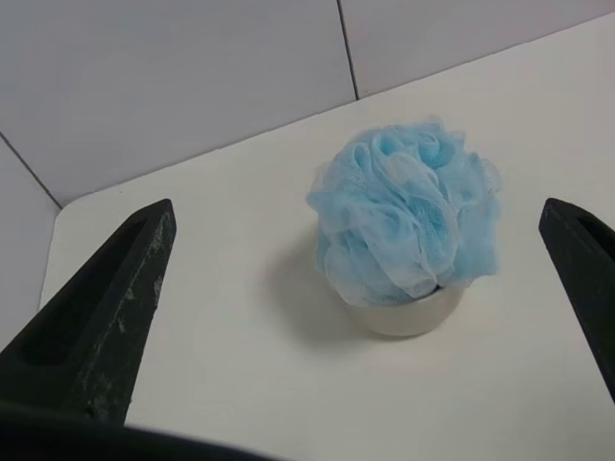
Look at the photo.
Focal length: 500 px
Depth-wise, the spot at (x=298, y=246) exceeds the pouf seen at (x=405, y=210) by 18.0 cm.
Depth-wise, the spot at (x=304, y=208) exceeds the spot at (x=472, y=289) by 11.2 cm.
Depth-wise, the spot at (x=201, y=264) exceeds the spot at (x=444, y=422) by 15.7 cm.
From the camera's viewpoint, the farther of the spot at (x=532, y=111) and the spot at (x=398, y=261) is the spot at (x=532, y=111).
